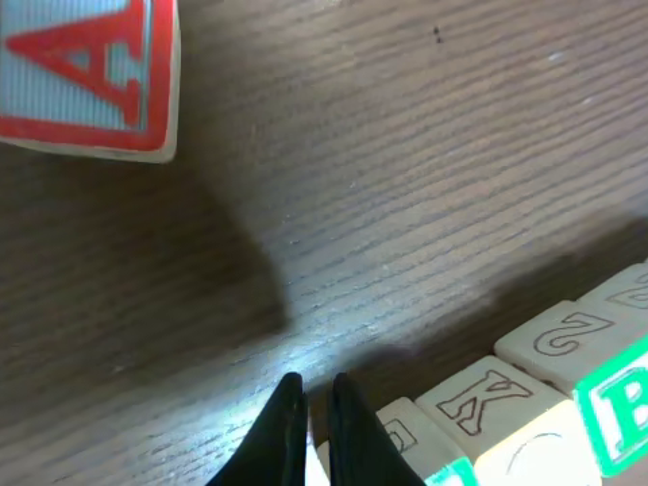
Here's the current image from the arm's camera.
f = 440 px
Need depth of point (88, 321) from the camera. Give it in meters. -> 0.100 meters
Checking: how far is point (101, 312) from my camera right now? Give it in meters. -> 0.101 meters
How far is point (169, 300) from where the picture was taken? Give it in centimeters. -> 10.5 centimeters
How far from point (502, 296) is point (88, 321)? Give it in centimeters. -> 11.3 centimeters
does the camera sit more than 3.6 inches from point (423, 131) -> Yes
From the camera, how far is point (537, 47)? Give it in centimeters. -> 12.6 centimeters
